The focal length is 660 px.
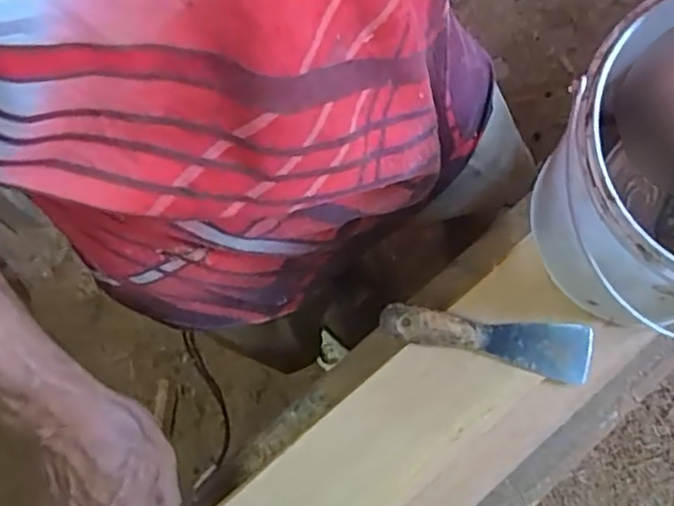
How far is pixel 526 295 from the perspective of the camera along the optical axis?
511 mm

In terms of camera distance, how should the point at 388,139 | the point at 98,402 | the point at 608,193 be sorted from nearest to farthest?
the point at 608,193
the point at 388,139
the point at 98,402

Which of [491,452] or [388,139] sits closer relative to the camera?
[388,139]

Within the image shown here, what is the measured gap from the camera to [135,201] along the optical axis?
0.314 meters

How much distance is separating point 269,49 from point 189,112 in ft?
0.165

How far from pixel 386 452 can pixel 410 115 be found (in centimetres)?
27.1

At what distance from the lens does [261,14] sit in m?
0.238

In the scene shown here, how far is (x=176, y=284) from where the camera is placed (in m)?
0.490

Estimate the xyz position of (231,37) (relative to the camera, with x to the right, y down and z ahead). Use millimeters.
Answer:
(-36, -76, 245)

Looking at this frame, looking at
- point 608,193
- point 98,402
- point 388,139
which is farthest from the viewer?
point 98,402

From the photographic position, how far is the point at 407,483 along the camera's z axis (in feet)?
1.634

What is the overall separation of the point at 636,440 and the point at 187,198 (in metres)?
0.807

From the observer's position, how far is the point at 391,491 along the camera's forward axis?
0.498 meters

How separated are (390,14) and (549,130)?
1184 mm

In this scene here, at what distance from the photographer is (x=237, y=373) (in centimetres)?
128.0

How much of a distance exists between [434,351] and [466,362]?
0.091 ft

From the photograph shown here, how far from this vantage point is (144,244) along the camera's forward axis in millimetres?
431

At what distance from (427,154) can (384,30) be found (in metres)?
0.123

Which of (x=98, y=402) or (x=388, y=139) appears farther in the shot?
(x=98, y=402)

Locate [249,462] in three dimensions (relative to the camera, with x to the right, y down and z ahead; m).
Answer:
(-0.070, 0.175, 0.557)

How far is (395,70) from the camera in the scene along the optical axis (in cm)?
32.8

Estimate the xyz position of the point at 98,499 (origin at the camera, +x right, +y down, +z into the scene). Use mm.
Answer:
(-149, 158, 442)
